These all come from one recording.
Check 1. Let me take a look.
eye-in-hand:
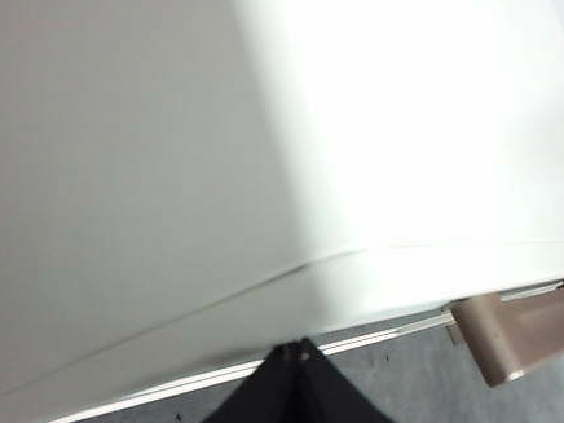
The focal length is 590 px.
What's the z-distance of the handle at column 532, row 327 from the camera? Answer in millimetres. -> 188 mm
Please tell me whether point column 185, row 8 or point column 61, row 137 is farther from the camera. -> point column 61, row 137
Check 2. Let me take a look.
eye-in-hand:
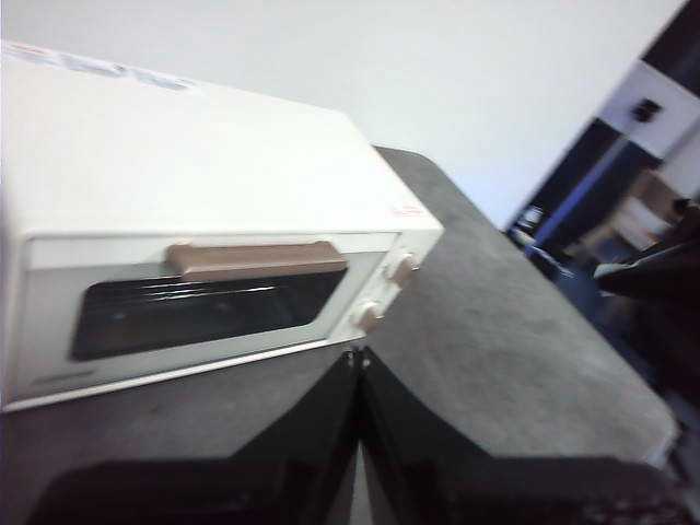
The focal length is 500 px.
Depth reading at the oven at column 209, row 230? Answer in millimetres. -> 316 mm
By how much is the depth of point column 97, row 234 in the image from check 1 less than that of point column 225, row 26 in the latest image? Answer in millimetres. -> 579 mm
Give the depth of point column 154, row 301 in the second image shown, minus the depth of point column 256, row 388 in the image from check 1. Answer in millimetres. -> 244 mm
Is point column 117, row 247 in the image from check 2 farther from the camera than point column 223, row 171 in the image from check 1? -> yes
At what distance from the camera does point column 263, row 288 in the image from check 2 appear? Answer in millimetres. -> 407 mm
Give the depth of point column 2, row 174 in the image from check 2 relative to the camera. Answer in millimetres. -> 269 mm
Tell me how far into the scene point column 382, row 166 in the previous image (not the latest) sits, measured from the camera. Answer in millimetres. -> 134 mm
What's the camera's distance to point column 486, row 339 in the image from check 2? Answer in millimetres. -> 757 mm
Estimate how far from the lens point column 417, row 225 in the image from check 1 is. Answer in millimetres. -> 137 mm
